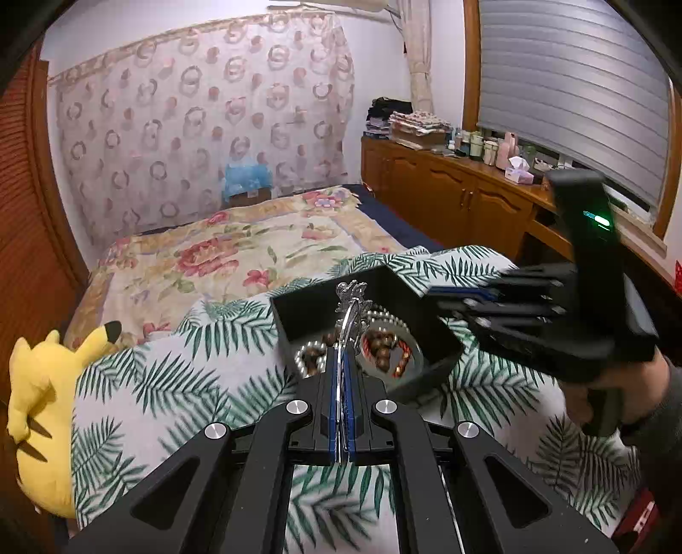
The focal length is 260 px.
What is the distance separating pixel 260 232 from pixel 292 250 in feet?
0.737

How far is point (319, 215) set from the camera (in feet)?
3.891

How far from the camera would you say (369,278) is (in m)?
0.276

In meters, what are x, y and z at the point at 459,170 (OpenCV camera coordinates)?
(0.662, -0.670, 1.255)

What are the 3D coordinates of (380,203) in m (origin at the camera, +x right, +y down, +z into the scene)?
(0.201, -0.446, 1.295)

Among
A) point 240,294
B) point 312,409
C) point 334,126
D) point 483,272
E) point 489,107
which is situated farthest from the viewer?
point 334,126

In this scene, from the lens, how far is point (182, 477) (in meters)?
0.049

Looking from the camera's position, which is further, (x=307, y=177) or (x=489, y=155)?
(x=307, y=177)

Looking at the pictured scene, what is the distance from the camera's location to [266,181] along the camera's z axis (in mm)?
1762

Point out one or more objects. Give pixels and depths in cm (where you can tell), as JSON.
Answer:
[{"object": "black open box", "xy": [431, 333], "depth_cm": 23.4}, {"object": "wooden cabinet", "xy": [460, 196], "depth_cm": 131.3}, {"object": "silver ornate hairpin", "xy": [352, 298], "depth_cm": 15.6}, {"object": "yellow plush toy", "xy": [39, 405]}]

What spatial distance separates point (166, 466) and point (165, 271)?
1.048 metres

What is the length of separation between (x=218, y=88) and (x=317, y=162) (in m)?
0.989

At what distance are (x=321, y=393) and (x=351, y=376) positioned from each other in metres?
0.014

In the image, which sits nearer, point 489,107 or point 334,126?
point 489,107

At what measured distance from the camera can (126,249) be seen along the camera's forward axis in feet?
3.052

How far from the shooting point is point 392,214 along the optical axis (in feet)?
3.966

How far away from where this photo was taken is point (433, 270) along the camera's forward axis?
36.9 centimetres

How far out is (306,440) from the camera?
7.0 centimetres
